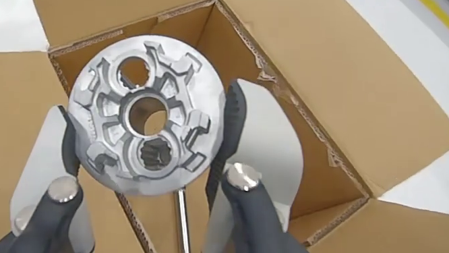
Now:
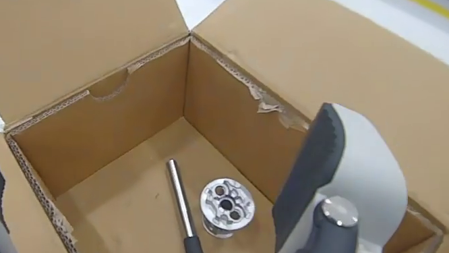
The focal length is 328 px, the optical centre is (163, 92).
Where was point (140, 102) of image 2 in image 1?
hidden
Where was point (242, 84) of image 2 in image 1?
[250, 52]
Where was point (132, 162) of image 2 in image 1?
hidden
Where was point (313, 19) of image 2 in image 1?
[323, 11]
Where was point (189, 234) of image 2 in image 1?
hidden
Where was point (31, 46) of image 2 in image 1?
out of view
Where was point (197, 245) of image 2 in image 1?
hidden
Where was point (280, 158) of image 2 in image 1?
hidden
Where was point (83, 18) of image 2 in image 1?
out of view
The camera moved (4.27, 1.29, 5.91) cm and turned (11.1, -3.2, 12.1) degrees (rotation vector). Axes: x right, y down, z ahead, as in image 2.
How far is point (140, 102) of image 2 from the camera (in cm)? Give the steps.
Same point in image 1: hidden, so can't triangulate
Estimated depth ≈ 40.1 cm
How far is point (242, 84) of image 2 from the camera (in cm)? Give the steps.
Same point in image 1: (250, 52)
Lens distortion: small
With the camera's turn undone = (250, 52) rotated by (-11.1, 3.2, -12.1) degrees = (265, 96)
Disparity in x = 265 - 242 = 23 px
Pixels from centre = 265 - 163 = 102 px
Depth = (focal length × move right - pixels from centre × move ahead) / disparity = (328 × 4.27 - 102 × 5.91) / 23 = (1400.56 - 602.82) / 23 = 797.74 / 23 = 34.7 cm
